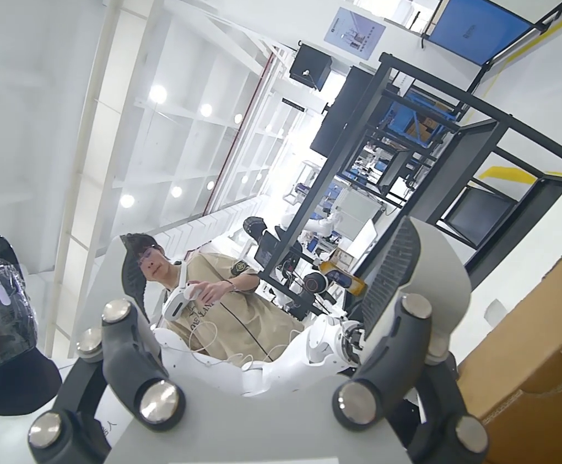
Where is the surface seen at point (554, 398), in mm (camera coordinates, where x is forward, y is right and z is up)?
(249, 262, -161)

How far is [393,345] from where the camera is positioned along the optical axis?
6.7cm

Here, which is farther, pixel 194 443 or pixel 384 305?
pixel 384 305

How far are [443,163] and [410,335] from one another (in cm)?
99.6

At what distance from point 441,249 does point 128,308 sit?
0.09 metres

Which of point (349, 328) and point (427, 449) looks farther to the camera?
point (349, 328)

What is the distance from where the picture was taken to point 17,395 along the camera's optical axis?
37.6cm

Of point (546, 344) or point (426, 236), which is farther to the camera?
point (546, 344)

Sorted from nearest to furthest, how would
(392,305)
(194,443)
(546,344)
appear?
(194,443), (392,305), (546,344)

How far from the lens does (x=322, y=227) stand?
175.7 cm

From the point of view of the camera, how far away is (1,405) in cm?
35.7

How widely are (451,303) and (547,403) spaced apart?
31.4 centimetres

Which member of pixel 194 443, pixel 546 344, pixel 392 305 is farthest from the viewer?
pixel 546 344

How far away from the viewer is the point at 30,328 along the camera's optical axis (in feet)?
1.36

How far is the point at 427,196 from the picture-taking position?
849 millimetres

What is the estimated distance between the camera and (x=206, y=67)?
4.40 m

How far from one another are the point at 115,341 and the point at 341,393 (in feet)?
0.19

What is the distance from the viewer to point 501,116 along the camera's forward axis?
0.61m

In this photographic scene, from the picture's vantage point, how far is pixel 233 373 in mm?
654

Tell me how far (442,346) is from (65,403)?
10.0 cm

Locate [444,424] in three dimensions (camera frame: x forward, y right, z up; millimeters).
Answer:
(69, 41, -48)

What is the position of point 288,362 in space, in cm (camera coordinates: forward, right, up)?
(60.6, 1.5, -28.6)

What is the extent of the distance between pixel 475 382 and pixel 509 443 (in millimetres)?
63
